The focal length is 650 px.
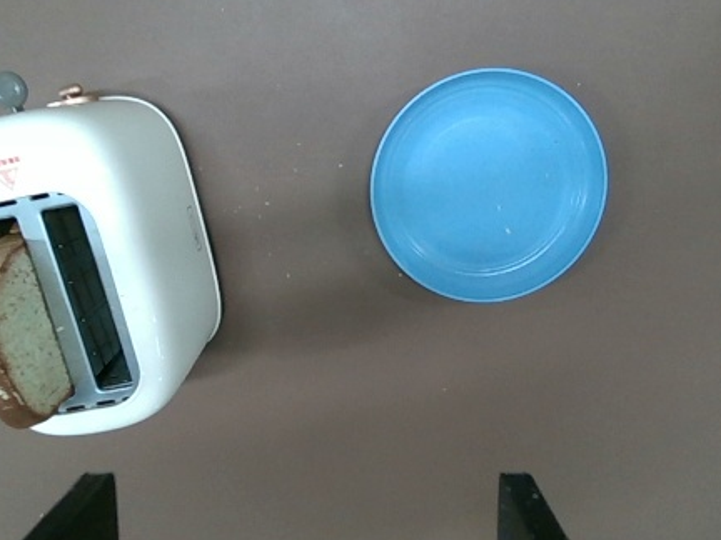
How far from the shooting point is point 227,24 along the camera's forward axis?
1.707 ft

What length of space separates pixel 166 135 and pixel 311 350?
0.766 ft

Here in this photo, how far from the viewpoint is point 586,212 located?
55.1cm

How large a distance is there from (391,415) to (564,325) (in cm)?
18.3

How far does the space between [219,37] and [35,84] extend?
0.16 meters

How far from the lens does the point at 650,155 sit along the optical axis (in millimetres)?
555

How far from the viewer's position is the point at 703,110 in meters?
0.54

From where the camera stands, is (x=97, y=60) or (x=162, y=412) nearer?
(x=97, y=60)

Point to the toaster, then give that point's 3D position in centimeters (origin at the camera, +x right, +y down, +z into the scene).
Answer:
(146,217), at (-14.4, -3.5, 43.0)

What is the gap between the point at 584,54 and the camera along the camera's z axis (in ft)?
1.74

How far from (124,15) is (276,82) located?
0.14m

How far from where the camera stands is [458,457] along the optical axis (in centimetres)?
64.0

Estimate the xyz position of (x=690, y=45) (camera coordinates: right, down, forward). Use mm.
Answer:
(273, -186, 528)

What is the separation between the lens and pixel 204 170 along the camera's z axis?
556mm

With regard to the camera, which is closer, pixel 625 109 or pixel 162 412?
pixel 625 109

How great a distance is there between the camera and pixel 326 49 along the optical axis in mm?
527

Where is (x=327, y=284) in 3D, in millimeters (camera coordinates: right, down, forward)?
(-30, 13, 587)

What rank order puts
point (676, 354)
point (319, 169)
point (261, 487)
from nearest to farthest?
point (319, 169)
point (676, 354)
point (261, 487)
